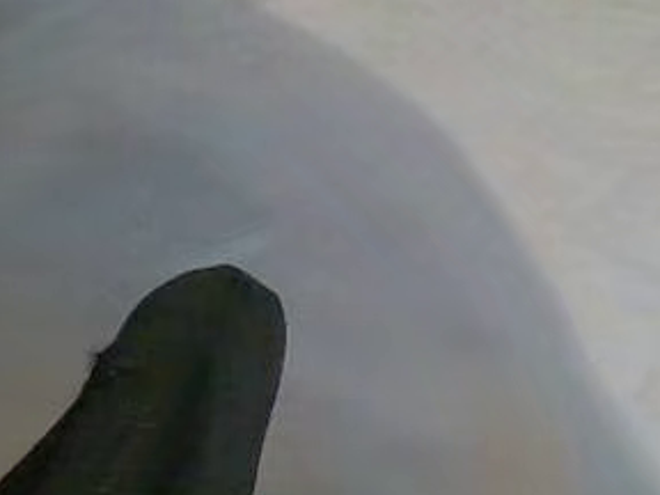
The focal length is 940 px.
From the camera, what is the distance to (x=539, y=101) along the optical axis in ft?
2.120

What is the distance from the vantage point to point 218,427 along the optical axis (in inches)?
3.06

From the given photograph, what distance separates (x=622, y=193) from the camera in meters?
0.537

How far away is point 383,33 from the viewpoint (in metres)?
0.777

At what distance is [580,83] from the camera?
666mm

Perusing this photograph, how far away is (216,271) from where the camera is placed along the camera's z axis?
104mm

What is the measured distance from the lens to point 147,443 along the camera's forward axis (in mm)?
71

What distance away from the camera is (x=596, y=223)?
1.685ft
